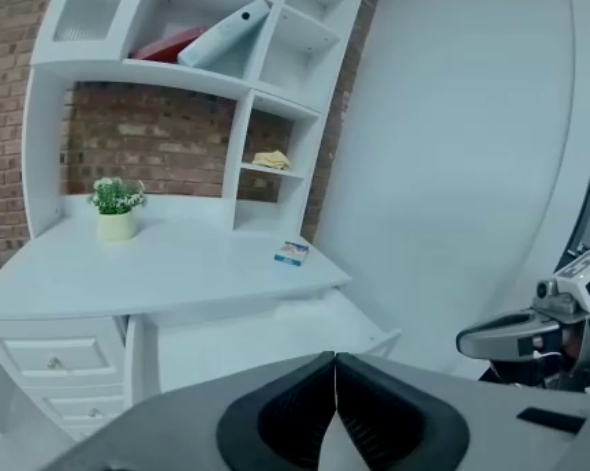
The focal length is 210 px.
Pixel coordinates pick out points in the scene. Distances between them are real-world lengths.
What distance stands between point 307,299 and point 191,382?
1.328 ft

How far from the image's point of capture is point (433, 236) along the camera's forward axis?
66.8 cm

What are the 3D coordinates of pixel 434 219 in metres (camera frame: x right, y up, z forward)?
(0.520, 0.070, 0.663)

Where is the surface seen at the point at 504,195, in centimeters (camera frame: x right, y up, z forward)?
(64.0, 14.1, 44.1)

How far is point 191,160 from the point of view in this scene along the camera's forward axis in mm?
891

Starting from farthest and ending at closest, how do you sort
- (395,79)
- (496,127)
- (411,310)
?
(395,79) > (411,310) > (496,127)

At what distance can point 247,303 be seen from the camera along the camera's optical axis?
56.9 centimetres

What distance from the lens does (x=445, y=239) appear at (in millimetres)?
624

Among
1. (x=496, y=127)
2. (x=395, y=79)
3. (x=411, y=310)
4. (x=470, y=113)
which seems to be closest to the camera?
(x=496, y=127)

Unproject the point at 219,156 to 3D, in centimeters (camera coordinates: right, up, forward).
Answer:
(-35.9, 36.9, 93.9)

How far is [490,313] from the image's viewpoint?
1.500 feet

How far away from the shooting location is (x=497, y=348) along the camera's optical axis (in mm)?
115

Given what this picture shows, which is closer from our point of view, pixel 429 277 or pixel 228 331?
pixel 228 331

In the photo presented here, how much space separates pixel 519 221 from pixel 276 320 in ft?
2.626

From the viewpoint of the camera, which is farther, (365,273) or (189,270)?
(365,273)

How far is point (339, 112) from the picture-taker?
3.608ft

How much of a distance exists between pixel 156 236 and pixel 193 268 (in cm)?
23.7

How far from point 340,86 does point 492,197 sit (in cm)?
99.4

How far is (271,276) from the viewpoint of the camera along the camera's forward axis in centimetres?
55.7

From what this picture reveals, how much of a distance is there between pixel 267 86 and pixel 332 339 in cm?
82.6

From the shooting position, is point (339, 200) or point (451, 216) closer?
point (451, 216)

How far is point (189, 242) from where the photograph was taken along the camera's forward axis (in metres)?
0.649

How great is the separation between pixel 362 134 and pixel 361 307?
0.921 m
